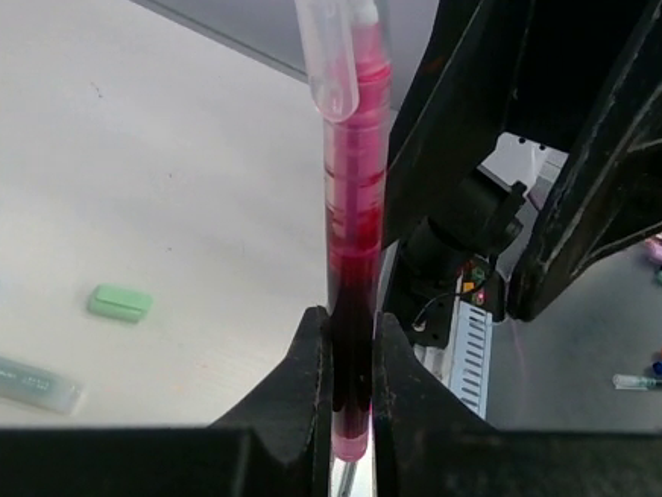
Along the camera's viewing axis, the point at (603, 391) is 604 millimetres out.
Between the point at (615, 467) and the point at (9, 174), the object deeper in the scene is the point at (9, 174).
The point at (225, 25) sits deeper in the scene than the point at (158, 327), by 347 millimetres.
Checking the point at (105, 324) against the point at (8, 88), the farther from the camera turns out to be the point at (8, 88).
